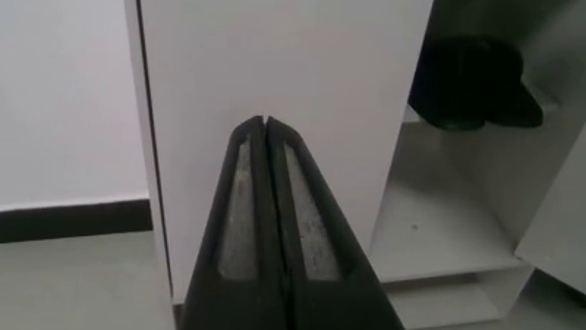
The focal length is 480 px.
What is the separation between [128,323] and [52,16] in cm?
43.1

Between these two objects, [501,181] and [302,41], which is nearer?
[302,41]

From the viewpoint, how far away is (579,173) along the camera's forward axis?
556 millimetres

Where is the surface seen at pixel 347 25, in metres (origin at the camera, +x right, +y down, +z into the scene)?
(0.041, -0.107, 0.378)

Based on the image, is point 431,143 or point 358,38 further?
point 431,143

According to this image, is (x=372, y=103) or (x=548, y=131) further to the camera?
(x=548, y=131)

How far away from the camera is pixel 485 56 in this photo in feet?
1.981

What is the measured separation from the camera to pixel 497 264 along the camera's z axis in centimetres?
65.8

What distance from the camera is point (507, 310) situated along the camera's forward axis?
72.0cm

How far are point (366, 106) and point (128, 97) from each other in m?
0.360

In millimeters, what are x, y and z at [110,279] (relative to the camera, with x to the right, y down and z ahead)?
(-283, 178, 716)

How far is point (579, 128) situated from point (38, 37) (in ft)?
2.069

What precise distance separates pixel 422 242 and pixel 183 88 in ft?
1.409

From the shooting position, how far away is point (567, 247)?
0.608m

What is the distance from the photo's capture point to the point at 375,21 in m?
0.383

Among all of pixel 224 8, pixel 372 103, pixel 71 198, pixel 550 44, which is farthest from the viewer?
pixel 71 198

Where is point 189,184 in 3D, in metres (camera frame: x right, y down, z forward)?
(-0.095, 0.017, 0.429)

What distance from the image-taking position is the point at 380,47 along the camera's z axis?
40.0cm

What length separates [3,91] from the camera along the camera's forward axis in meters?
0.592

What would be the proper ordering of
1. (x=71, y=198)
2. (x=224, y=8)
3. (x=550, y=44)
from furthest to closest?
(x=71, y=198), (x=550, y=44), (x=224, y=8)

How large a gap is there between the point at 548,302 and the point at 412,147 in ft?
1.021

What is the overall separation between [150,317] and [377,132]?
43.9 centimetres

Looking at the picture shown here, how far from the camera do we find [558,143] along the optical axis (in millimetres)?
585
